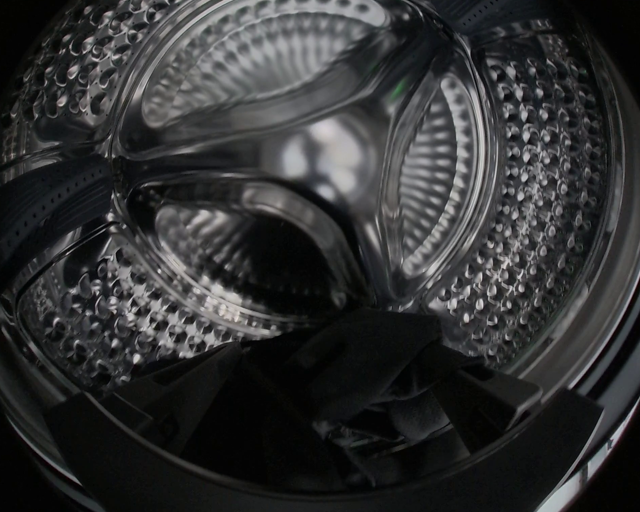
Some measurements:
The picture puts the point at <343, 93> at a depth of 10.7 centimetres.
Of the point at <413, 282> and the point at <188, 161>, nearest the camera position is the point at <188, 161>.
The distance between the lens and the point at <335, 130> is 12.5 centimetres.
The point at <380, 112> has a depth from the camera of 11.9 centimetres.
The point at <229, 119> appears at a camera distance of 11.1 centimetres.
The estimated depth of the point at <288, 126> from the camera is 11.7 centimetres.
